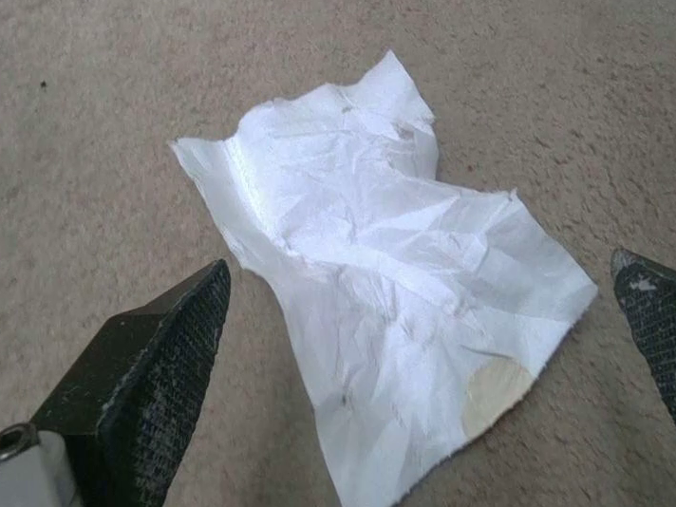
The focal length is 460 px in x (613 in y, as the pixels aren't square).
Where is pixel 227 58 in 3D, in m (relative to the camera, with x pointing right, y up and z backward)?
(-0.056, 0.075, -0.246)

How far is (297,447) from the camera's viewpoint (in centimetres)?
16.1

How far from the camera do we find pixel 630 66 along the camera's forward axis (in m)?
0.235

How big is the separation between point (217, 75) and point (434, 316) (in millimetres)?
145

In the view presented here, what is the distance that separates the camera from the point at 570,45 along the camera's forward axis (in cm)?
24.4

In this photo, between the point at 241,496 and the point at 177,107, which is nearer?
the point at 241,496

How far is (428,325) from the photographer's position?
0.567ft

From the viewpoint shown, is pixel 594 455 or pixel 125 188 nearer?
pixel 594 455

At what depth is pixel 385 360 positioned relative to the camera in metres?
0.169

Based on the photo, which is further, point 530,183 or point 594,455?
point 530,183

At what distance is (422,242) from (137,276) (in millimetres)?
113

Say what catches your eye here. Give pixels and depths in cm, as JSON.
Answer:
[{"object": "white tissue", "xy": [391, 288], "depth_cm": 17.9}]

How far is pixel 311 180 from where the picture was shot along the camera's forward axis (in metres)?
0.199

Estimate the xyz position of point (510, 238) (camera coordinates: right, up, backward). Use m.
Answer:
(0.068, 0.004, -0.178)

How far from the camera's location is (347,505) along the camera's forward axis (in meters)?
0.151

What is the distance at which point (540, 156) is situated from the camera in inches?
8.34

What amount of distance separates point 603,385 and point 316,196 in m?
0.126

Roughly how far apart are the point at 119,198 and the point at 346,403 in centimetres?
12.0
